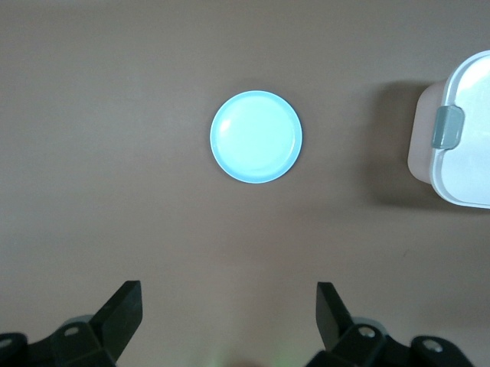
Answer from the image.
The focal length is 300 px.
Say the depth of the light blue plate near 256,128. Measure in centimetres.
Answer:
60.9 centimetres
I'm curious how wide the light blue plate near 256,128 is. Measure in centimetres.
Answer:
18.5 centimetres
